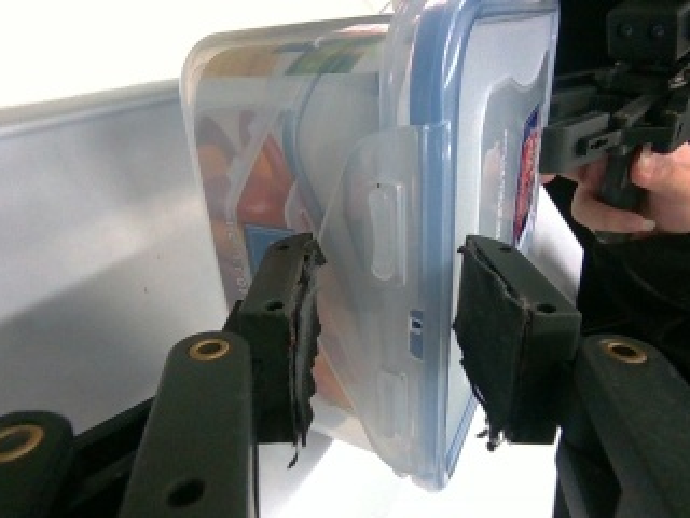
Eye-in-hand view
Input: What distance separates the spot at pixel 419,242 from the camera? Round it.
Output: 4 inches.
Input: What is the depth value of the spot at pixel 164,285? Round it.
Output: Maybe 6 inches.
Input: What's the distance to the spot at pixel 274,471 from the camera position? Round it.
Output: Its depth is about 6 inches.
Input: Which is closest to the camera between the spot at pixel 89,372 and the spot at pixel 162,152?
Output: The closer one is the spot at pixel 89,372.
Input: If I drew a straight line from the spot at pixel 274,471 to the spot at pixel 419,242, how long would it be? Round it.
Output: Straight line: 4 inches.
